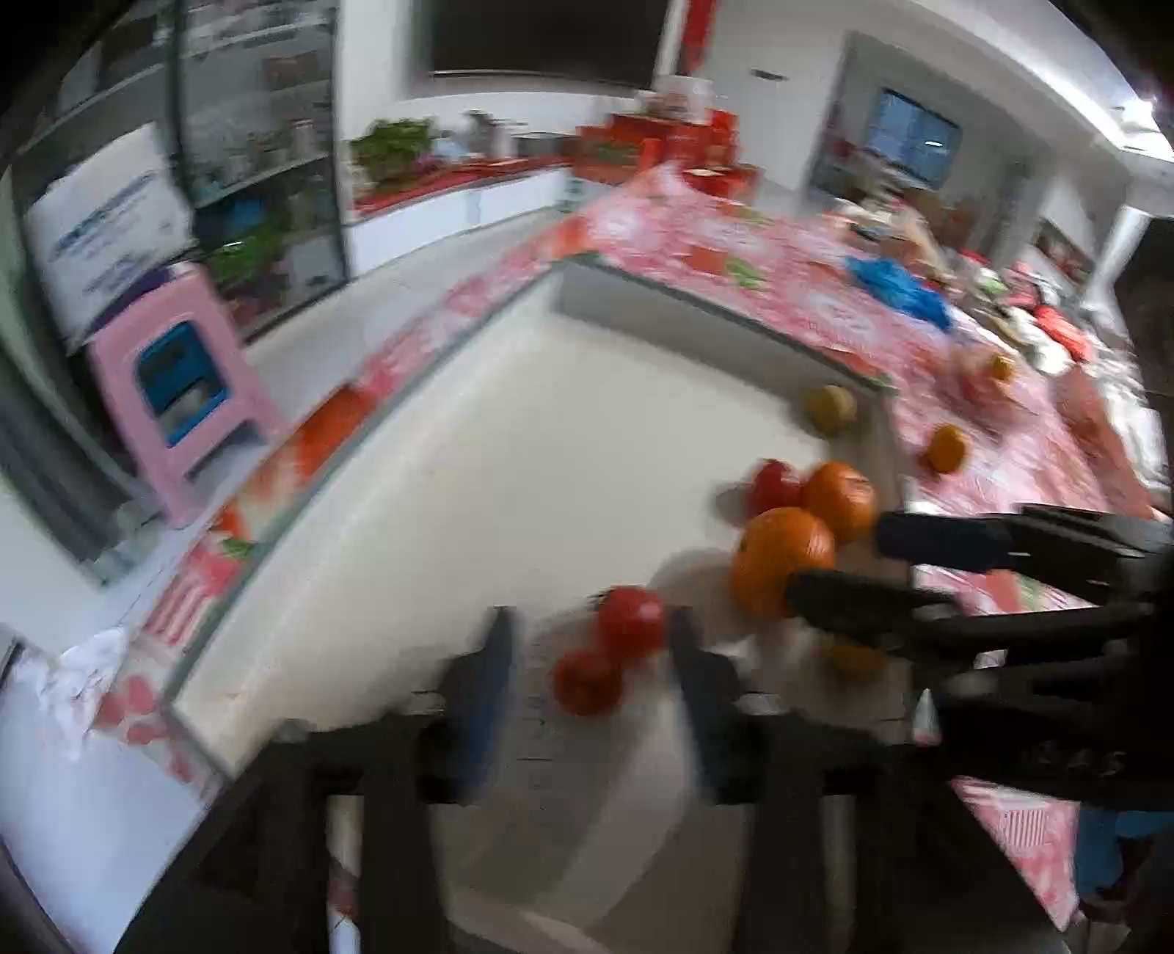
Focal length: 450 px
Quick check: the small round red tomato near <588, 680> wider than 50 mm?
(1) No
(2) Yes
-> 1
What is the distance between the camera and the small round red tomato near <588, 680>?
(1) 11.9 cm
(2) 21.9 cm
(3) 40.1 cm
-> 1
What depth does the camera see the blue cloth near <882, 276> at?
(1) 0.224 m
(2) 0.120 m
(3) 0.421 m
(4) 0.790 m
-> 3
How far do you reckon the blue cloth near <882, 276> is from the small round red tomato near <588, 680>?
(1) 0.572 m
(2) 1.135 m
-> 1
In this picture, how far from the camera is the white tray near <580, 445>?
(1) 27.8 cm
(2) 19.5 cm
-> 2
